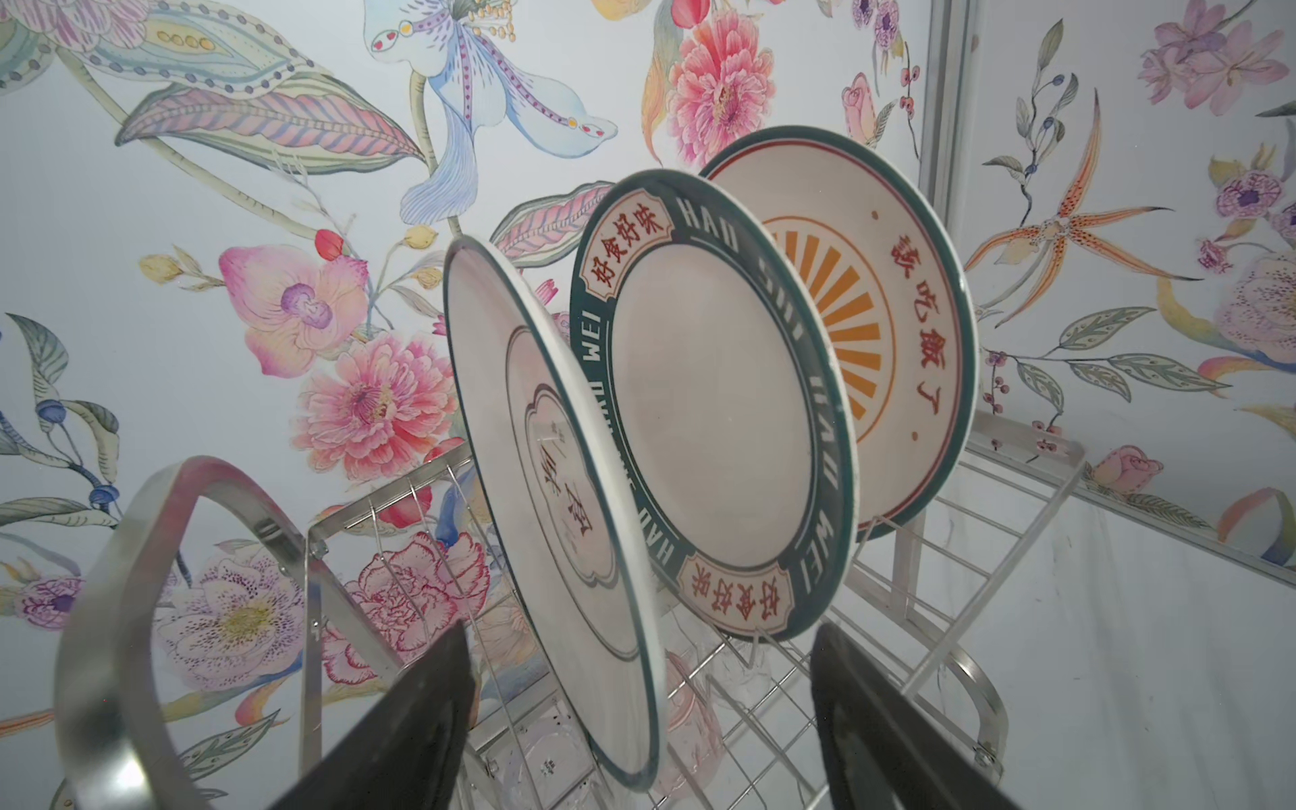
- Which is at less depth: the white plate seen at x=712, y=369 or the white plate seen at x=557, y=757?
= white plate seen at x=712, y=369
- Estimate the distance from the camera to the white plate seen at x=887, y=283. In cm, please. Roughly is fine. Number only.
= 19
